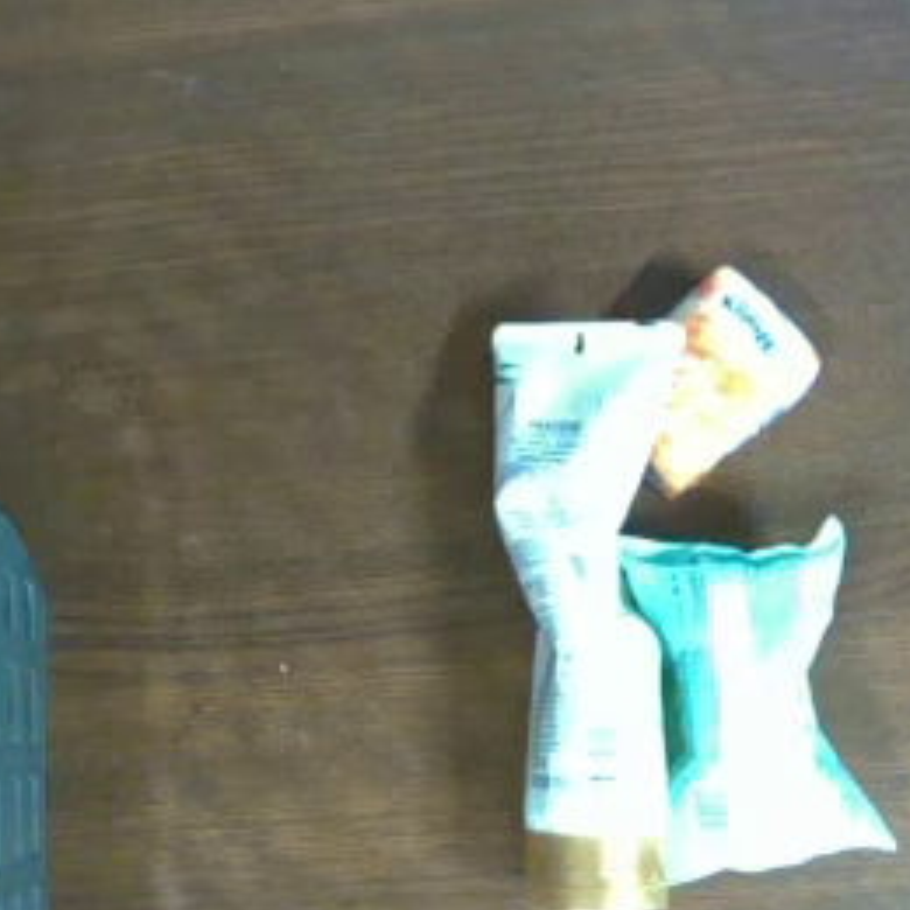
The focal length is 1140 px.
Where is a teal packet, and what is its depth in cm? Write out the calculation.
Position in the image: (736, 607)
Endpoints: (733, 552), (782, 867)
Apparent span = √((782 - 733)² + (867 - 552)²) = 319 px
Physical span ≈ 10.5 cm
Depth = focal length · physical span / apparent span = 1140 · 10.5 / 319 = 37.5 cm
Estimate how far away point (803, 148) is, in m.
0.463
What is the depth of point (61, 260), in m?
0.481
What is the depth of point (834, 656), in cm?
42.1
